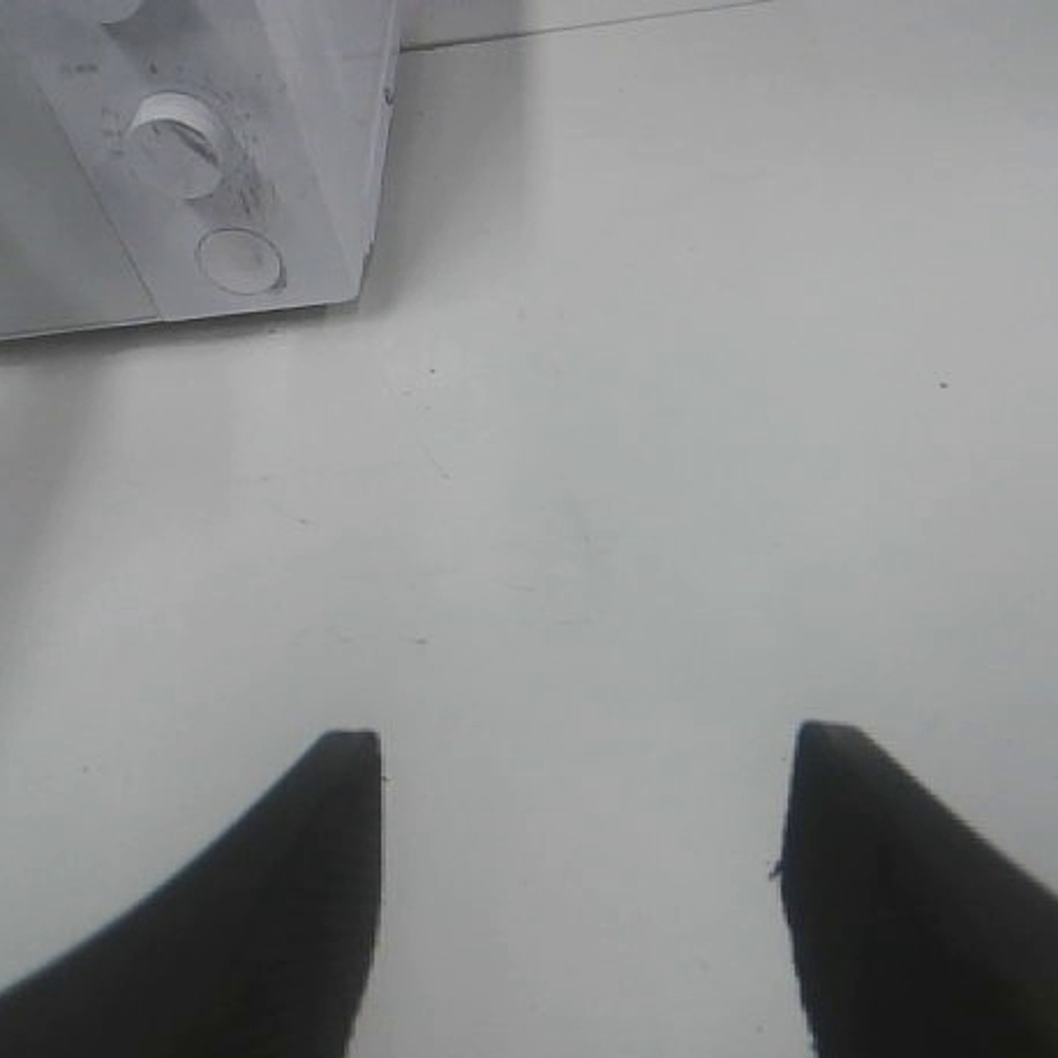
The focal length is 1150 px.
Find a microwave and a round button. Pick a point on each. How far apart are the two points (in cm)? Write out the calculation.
Microwave: pixel (54, 188), depth ≈ 47.7 cm
Round button: pixel (239, 257), depth ≈ 50.7 cm
Offset across the image ≈ 7.0 cm
Depth offset = 50.7 − 47.7 = 3.0 cm
Straight-line distance = √(offset across the image² + depth offset²) = √(7.0² + 3.0²) = 7.6 cm
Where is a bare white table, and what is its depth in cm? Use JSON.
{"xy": [814, 347], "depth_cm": 49.8}
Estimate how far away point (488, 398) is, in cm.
50.1
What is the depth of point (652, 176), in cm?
59.1
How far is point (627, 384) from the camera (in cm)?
49.7
